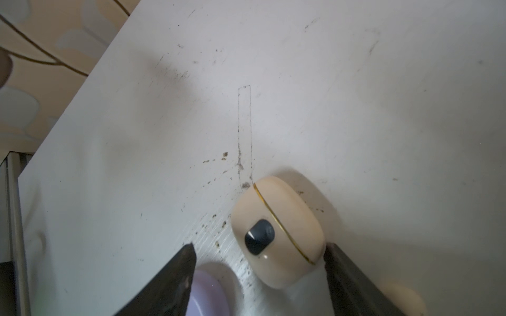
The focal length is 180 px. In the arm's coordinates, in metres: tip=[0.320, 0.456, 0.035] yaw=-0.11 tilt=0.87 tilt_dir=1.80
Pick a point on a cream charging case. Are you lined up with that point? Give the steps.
Cream charging case: at (276, 232)
Spot straight below the gripper: (258, 253)
Error right in the picture ≈ 0.011 m
Error up in the picture ≈ 0.010 m
Picture right, in the arm's axes = (cos(yaw), sin(yaw)) = (cos(-0.11), sin(-0.11)) = (0.994, -0.110)
Picture up, in the arm's axes = (-sin(yaw), cos(yaw)) = (0.110, 0.994)
Move = error right × picture right + error up × picture up = 0.011 × (0.994, -0.110) + 0.010 × (0.110, 0.994) = (0.012, 0.009) m
Target = tip + move = (0.320, 0.456) + (0.012, 0.009) = (0.332, 0.465) m
Distance to move = √(0.012² + 0.009²) = 0.015 m
Lined up (within 0.02 m)? 0.015 < 0.02, so yes
